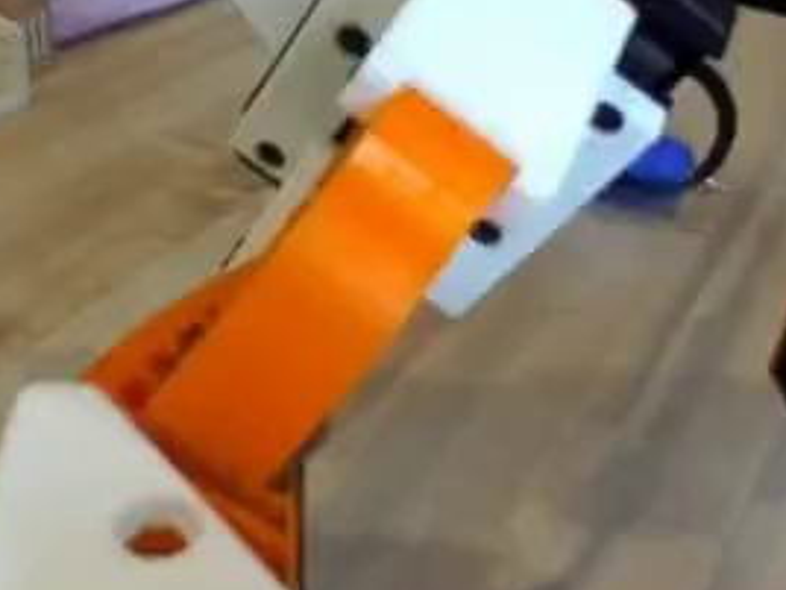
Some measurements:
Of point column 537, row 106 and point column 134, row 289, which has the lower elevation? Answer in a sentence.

Point column 134, row 289 is lower.

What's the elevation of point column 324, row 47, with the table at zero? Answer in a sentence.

Its height is 0.210 m.

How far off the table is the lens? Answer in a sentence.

It's 0.294 m up.

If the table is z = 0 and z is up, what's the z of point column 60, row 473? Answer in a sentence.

It's 0.228 m up.

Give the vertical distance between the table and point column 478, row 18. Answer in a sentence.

It's 0.236 m up.

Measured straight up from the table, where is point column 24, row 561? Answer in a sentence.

Its height is 0.229 m.

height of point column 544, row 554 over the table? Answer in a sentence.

It's 0.000 m up.

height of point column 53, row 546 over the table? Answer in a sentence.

Its height is 0.229 m.

